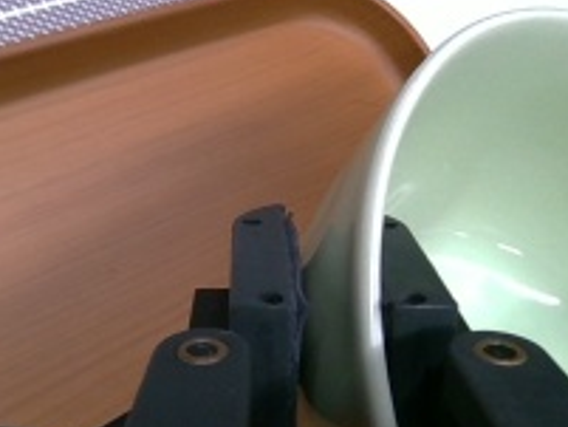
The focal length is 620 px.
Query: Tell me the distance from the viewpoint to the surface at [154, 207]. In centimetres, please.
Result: 14.6 cm
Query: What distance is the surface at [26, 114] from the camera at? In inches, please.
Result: 5.5 in
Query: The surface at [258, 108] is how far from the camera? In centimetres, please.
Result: 17.0 cm
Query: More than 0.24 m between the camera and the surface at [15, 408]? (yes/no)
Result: no
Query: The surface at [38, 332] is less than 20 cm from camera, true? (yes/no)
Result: yes
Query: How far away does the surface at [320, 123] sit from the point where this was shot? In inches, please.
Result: 7.0 in
